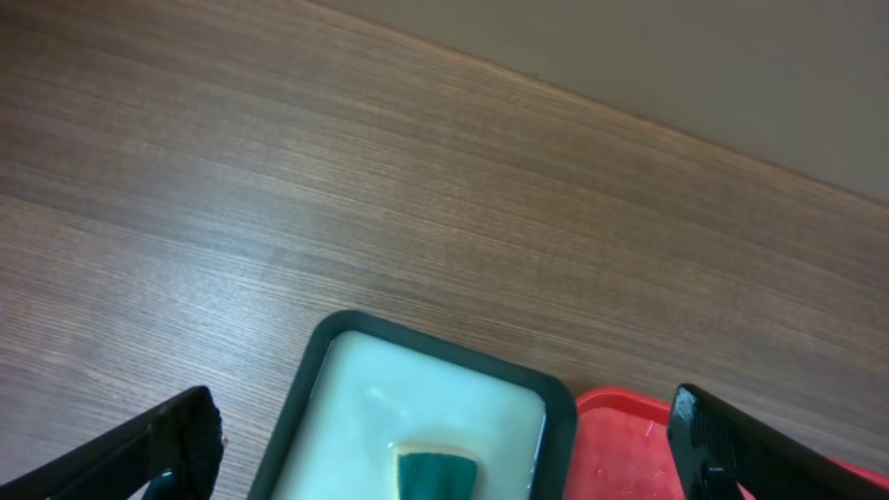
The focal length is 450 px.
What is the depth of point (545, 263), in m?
0.382
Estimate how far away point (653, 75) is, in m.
0.403
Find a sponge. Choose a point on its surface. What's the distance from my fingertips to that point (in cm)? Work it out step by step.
Where the fingertips would meet: pixel (441, 410), depth ≈ 9.5 cm
Sponge: pixel (436, 471), depth ≈ 28.8 cm
Forward = object depth - fingertip depth = 28.8 - 9.5 = 19.3 cm
Right of the fingertips ≈ -0.5 cm
Down from the fingertips ≈ 10.8 cm
Total distance = sqrt(forward^2 + right^2 + down^2) = sqrt(19.3^2 + (-0.5)^2 + 10.8^2) = 22.1 cm
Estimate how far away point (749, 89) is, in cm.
38.6
